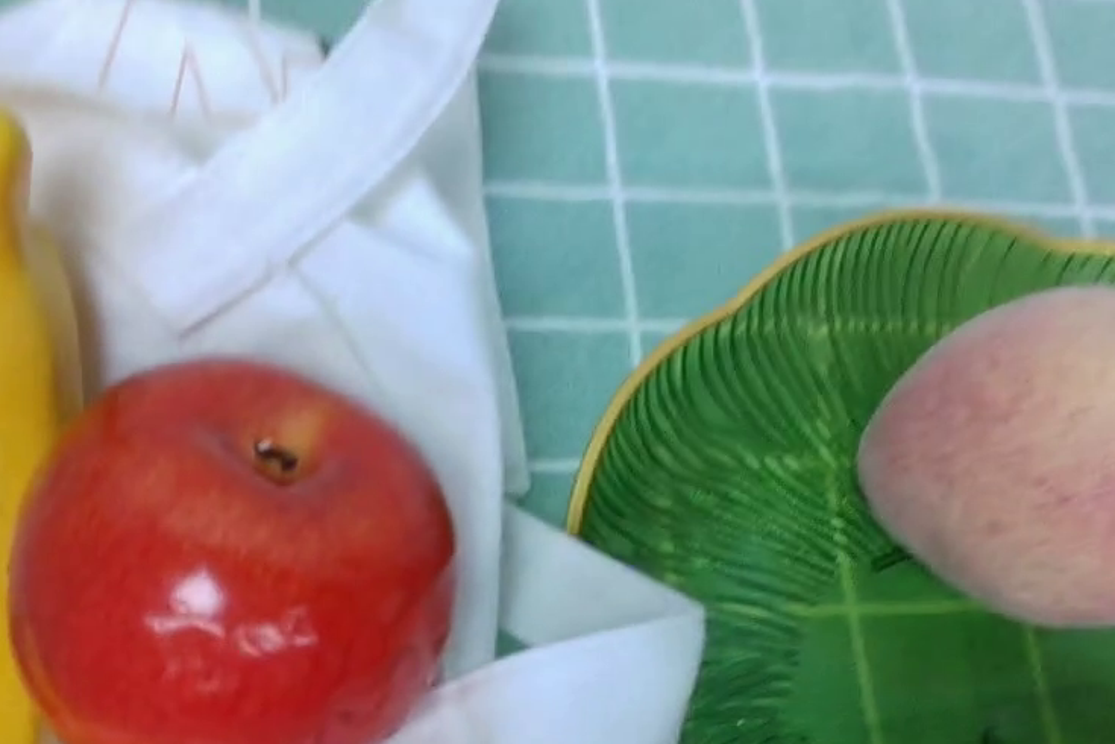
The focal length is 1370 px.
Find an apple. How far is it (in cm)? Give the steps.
Location: (234, 533)
Opposite edges: (13, 559), (451, 614)
Size in the image = √((451 − 13)² + (614 − 559)²) = 441 px
True size ≈ 7.3 cm
Distance from the camera = focal length × true size / size in the image = 1370 × 7.3 / 441 = 22.7 cm
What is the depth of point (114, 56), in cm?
29.5
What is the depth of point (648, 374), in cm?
30.8
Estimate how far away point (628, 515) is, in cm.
32.2
